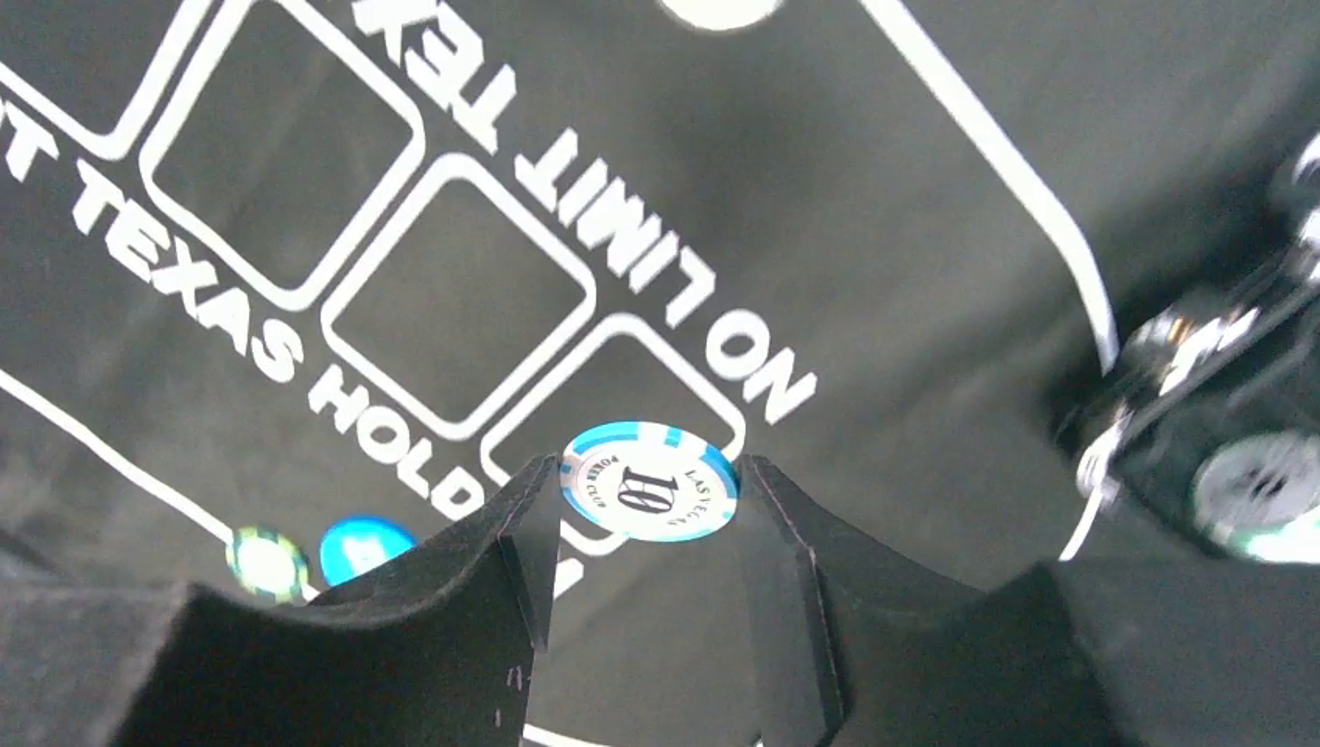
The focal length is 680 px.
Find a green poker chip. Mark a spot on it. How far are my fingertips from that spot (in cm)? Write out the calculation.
Where the fingertips would meet: pixel (652, 467), depth ≈ 14.9 cm
Green poker chip: pixel (263, 556), depth ≈ 31.5 cm
Ahead = object depth - fingertip depth = 31.5 - 14.9 = 16.6 cm
Right of the fingertips ≈ -18.6 cm
Down from the fingertips ≈ 6.4 cm
Straight-line distance = sqrt(ahead^2 + right^2 + down^2) = sqrt(16.6^2 + (-18.6)^2 + 6.4^2) = 25.7 cm
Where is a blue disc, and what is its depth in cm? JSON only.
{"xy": [365, 540], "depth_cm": 30.3}
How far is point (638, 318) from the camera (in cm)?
24.5
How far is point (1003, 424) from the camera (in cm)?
24.9
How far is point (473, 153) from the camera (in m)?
0.226
